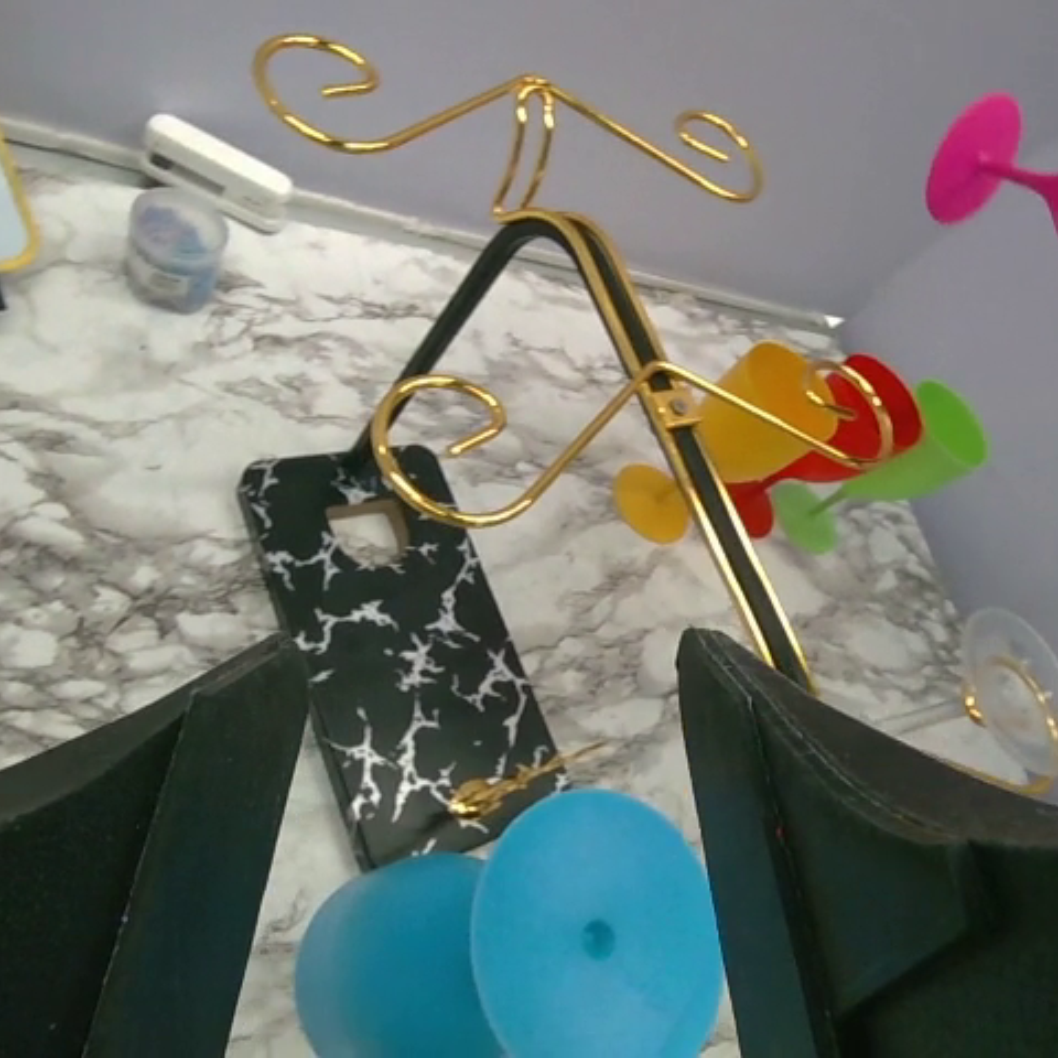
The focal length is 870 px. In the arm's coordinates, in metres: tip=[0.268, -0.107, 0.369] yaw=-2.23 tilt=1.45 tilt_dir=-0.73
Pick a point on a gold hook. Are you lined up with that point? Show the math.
Gold hook: at (527, 87)
Where the gripper would land if it went straight down: (167, 924)
Offset right in the image ≈ 0.043 m
Offset up in the image ≈ 0.296 m
Image right, in the arm's axes = (cos(yaw), sin(yaw)) = (cos(-2.23), sin(-2.23)) = (-0.612, -0.790)
Image up, in the arm's axes = (-sin(yaw), cos(yaw)) = (0.790, -0.612)
Move = offset right × image right + offset up × image up = 0.043 × (-0.612, -0.790) + 0.296 × (0.790, -0.612) = (0.208, -0.215) m
Goal = tip + move = (0.268, -0.107) + (0.208, -0.215) = (0.476, -0.322) m
Length of the move = √(0.208² + (-0.215)²) = 0.299 m
Lined up (within 0.02 m)? 0.299 ≥ 0.02, so no
